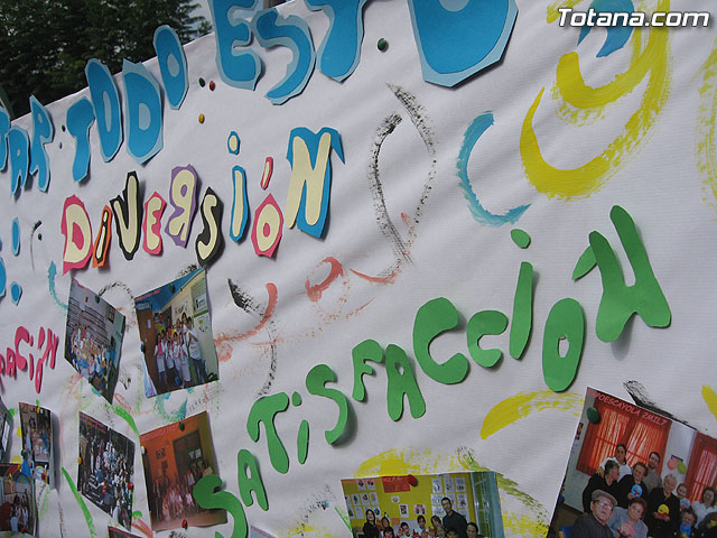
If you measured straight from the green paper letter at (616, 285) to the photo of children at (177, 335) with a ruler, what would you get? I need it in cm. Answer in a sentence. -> I'd say 95 cm.
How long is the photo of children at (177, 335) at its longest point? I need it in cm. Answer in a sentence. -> It comes to about 20 cm.
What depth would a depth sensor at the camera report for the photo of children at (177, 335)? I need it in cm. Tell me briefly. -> About 210 cm from the camera.
